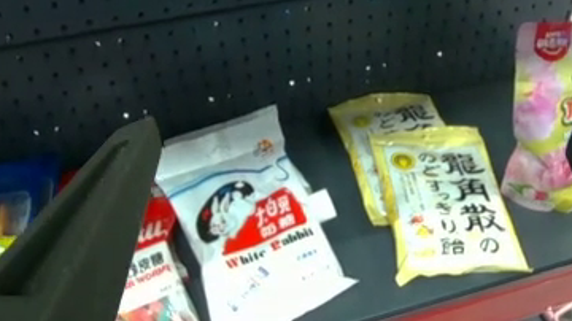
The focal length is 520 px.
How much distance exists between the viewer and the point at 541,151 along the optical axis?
49.5cm

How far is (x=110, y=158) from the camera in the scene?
0.114 m

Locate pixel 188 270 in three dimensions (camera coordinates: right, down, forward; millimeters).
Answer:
(-92, 106, 507)

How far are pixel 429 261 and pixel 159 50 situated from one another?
0.346 m

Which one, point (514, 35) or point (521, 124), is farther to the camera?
point (514, 35)

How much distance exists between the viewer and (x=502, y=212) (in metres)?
0.523

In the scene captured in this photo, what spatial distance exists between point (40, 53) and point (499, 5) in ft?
1.681

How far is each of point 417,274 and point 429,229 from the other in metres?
0.047

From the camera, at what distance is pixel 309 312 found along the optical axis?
0.476 metres

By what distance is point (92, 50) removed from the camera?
0.537m

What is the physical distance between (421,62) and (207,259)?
1.177 ft

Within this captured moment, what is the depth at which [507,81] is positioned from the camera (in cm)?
67.7

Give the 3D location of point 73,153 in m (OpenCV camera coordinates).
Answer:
(-0.238, -0.008, 0.610)

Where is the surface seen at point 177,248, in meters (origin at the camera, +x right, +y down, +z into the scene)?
(-0.104, 0.085, 0.512)

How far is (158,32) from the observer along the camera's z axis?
542 mm

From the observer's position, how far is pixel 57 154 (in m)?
0.606

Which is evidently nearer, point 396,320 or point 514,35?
point 396,320

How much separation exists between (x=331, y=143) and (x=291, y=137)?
4.9cm

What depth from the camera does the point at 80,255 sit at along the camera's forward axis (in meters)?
0.089

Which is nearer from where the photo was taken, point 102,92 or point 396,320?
point 396,320

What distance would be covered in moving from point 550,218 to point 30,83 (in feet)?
1.816
